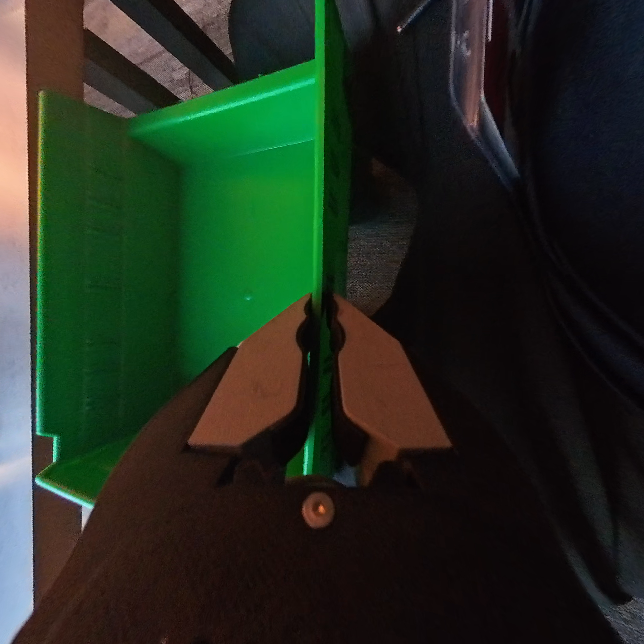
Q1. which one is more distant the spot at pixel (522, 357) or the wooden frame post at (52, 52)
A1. the wooden frame post at (52, 52)

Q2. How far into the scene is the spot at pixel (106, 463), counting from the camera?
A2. 20.0cm

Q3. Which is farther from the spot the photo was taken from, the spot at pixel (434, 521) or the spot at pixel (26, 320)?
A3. the spot at pixel (26, 320)

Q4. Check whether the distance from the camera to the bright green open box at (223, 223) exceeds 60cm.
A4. nope

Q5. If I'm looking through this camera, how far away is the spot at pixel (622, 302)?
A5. 12.4cm

